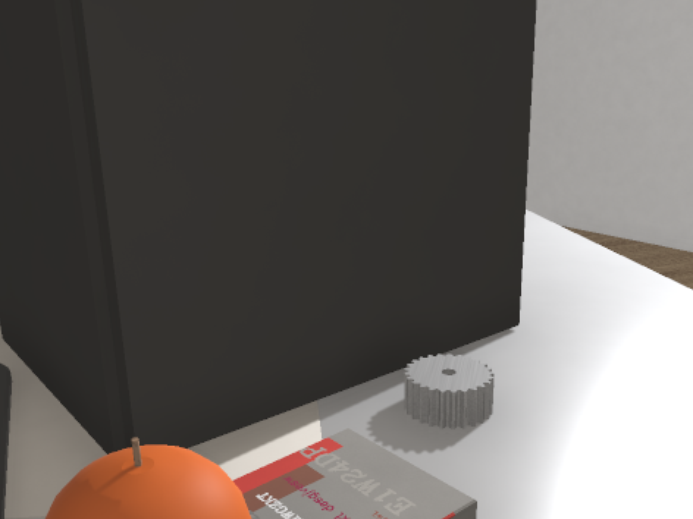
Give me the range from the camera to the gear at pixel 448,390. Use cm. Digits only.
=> 41.9
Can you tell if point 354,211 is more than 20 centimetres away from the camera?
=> yes
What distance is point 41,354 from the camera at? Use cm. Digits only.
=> 46.8
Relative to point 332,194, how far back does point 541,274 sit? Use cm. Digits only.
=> 24.7
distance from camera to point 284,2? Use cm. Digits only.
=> 37.7
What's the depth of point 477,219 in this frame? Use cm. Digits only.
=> 50.1
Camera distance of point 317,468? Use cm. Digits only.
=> 33.6
